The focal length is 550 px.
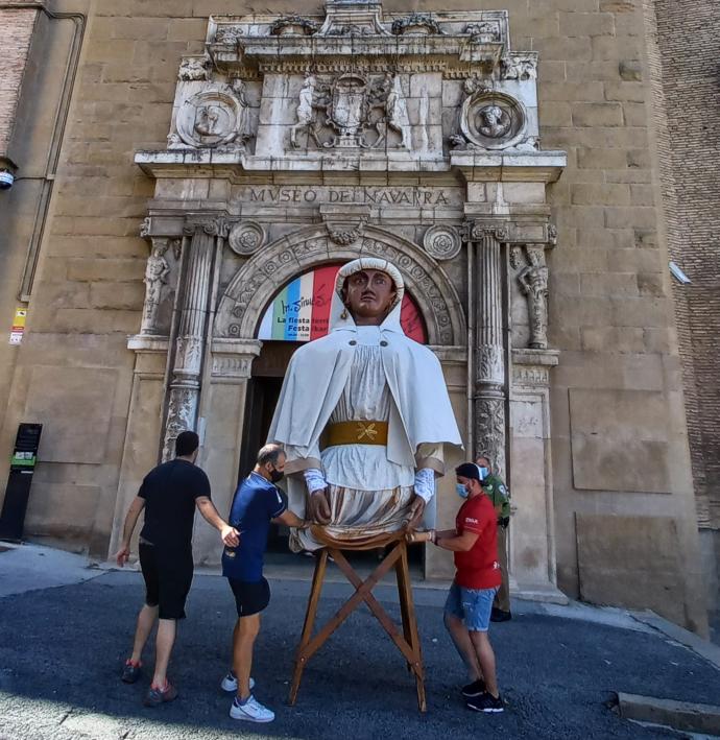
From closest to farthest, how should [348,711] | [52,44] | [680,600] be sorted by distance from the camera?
[348,711], [680,600], [52,44]

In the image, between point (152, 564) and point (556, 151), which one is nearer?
point (152, 564)

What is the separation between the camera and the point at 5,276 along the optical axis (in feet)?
34.1

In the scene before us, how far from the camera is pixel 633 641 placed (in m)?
6.13

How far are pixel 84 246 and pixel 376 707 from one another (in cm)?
950

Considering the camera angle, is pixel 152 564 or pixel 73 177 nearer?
pixel 152 564

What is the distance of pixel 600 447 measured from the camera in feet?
28.5

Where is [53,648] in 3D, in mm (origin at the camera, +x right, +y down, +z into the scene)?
(-2466, 2243, 4422)

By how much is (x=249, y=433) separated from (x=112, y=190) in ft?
17.6

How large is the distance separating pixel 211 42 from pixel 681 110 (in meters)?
9.84

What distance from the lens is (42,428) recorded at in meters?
9.38

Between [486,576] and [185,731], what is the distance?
216 centimetres

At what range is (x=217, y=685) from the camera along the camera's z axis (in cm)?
389

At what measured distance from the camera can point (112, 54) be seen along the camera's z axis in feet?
36.7

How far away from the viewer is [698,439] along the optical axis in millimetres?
9773

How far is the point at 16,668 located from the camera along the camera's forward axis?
13.1ft

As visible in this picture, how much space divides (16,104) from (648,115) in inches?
477

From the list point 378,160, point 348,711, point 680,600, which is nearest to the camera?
point 348,711

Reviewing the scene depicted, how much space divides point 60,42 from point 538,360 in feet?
38.4

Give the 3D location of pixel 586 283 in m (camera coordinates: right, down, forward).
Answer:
(3.86, -1.47, 9.34)

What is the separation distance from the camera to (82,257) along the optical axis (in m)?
10.1

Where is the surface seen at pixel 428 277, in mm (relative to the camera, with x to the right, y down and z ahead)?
(1162, -1579, 9336)

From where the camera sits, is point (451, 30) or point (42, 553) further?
point (451, 30)
